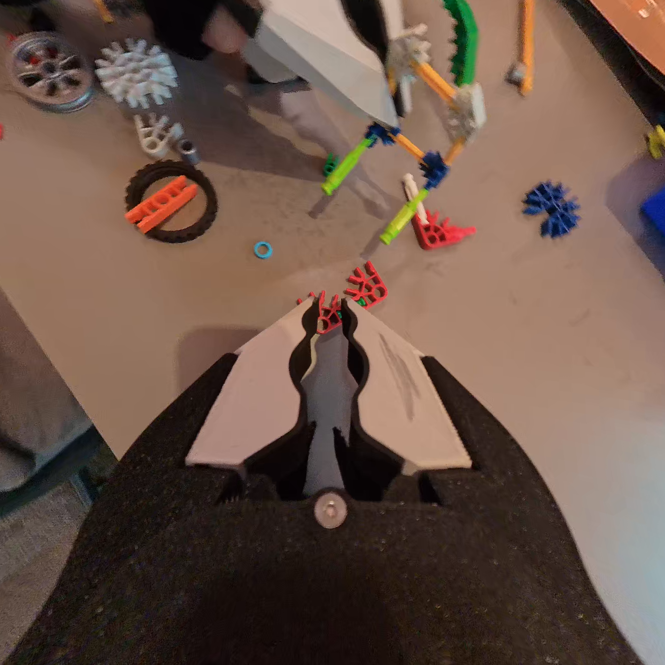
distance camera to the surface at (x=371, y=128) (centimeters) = 13
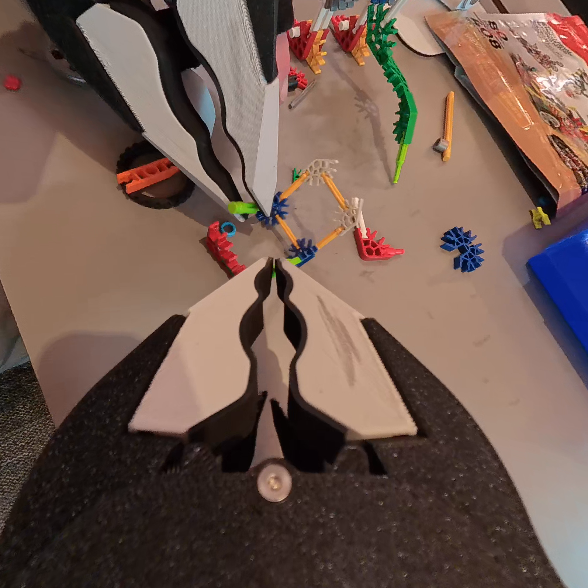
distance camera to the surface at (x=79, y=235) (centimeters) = 16
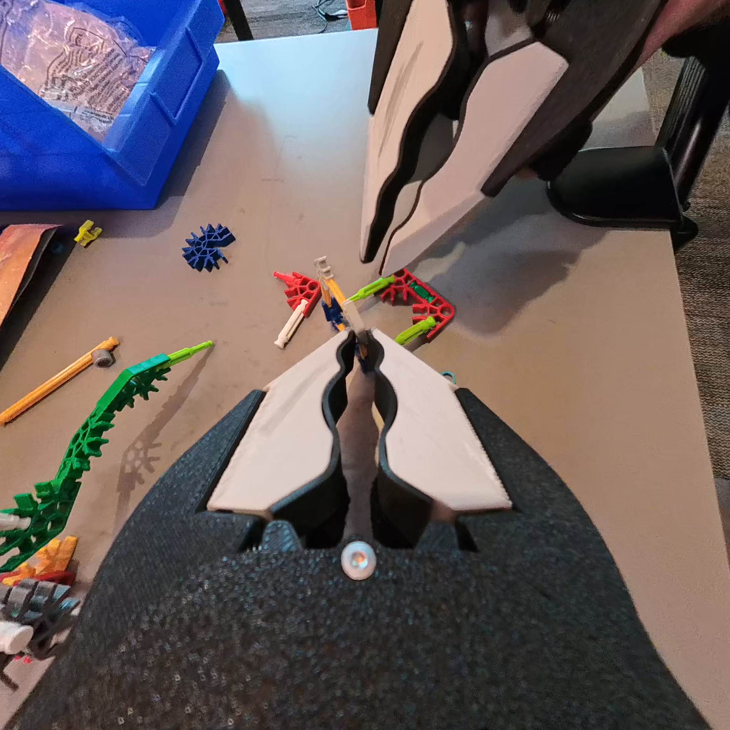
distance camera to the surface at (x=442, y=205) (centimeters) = 13
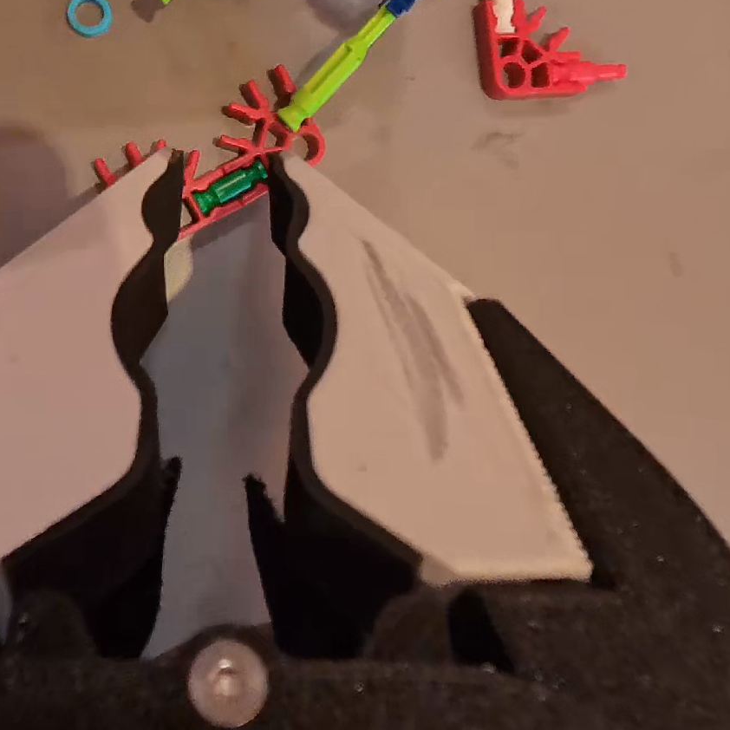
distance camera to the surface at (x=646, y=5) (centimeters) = 18
